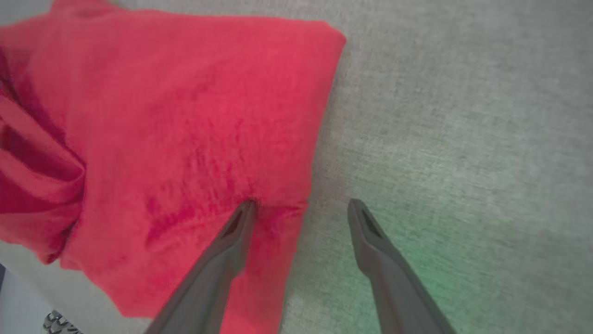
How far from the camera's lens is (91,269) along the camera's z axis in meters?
0.144

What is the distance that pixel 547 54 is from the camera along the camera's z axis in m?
0.093

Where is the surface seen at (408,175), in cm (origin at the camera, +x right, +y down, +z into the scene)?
(5.1, 0.4, 10.2)

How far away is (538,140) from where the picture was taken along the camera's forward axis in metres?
0.092

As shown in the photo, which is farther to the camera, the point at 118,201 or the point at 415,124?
the point at 118,201

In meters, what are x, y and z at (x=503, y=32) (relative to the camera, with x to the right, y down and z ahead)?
(0.093, -0.060, 0.098)

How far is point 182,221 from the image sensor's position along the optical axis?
0.125 meters

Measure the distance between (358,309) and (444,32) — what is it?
0.135 m

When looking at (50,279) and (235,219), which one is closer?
(235,219)

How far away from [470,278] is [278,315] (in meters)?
0.091

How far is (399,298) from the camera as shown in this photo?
61 mm

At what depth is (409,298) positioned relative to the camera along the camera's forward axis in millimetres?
60

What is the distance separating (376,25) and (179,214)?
141 mm

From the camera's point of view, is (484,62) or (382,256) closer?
(382,256)

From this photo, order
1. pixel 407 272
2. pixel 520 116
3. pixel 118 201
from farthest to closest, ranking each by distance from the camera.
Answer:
1. pixel 118 201
2. pixel 520 116
3. pixel 407 272

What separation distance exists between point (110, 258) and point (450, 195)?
0.192m

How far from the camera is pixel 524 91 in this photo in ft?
0.308

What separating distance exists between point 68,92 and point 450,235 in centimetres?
23.7

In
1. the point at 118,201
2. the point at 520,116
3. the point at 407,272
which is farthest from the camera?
the point at 118,201

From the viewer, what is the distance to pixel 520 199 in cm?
9.2

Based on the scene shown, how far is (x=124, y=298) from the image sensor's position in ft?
0.452

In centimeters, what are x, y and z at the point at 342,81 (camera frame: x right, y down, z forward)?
(2.3, -4.1, 11.1)

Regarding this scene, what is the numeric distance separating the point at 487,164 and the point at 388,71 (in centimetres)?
5.9
